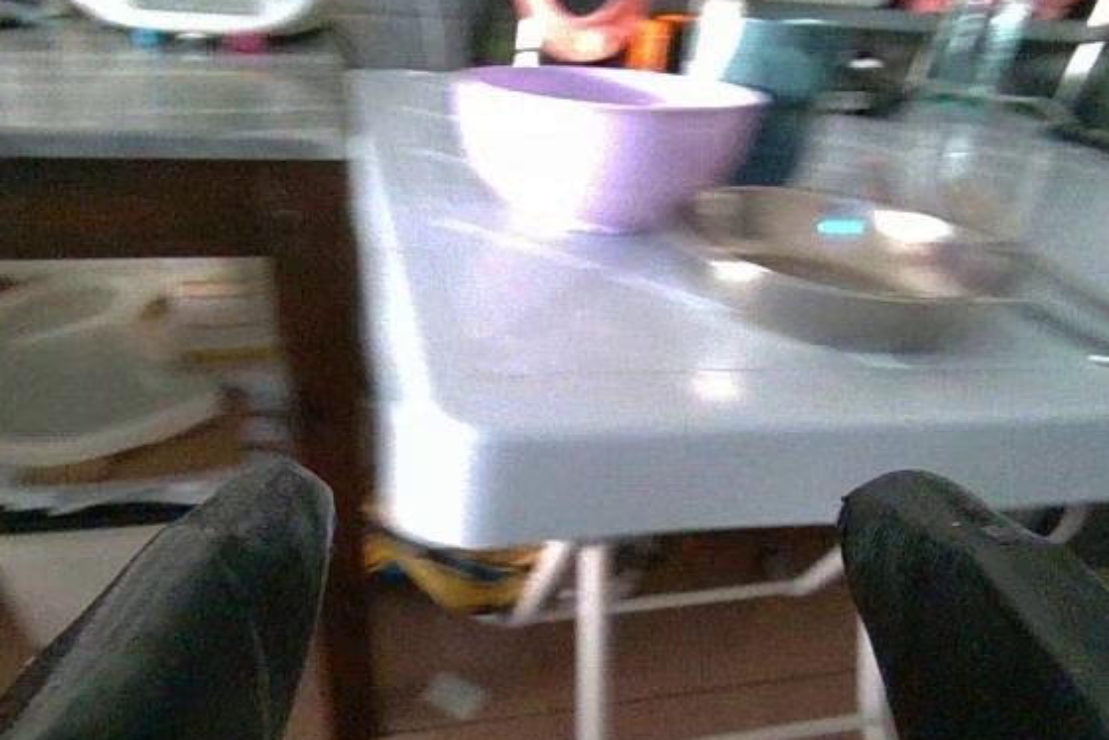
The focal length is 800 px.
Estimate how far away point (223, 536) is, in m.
0.077
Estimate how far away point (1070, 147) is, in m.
0.748
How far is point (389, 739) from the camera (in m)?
0.972
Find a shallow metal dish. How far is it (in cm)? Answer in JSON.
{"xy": [860, 256], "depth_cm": 36.4}
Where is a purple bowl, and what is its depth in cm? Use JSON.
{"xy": [606, 139], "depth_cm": 34.1}
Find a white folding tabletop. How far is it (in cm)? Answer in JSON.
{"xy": [544, 413], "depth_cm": 22.9}
